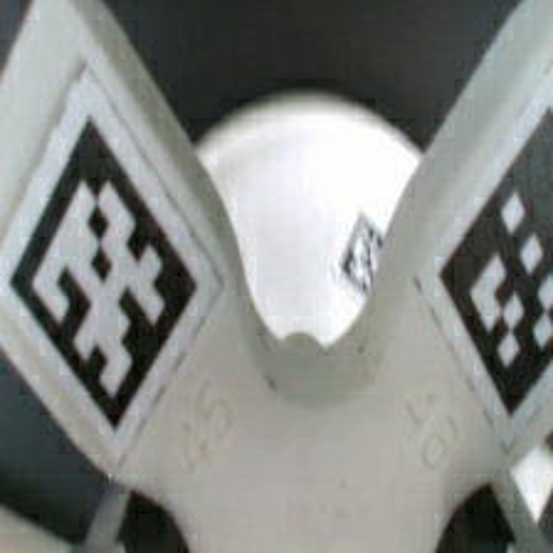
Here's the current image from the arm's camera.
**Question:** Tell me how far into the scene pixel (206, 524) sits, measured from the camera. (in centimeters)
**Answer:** around 7.0 centimetres

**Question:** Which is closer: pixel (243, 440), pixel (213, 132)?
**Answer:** pixel (243, 440)

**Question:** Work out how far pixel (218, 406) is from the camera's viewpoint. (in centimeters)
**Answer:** around 6.4 centimetres

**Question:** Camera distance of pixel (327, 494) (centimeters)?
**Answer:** around 7.0 centimetres

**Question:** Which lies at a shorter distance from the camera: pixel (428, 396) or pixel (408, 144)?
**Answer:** pixel (428, 396)

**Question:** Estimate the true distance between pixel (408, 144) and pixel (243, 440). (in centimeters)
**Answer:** around 13.7 centimetres

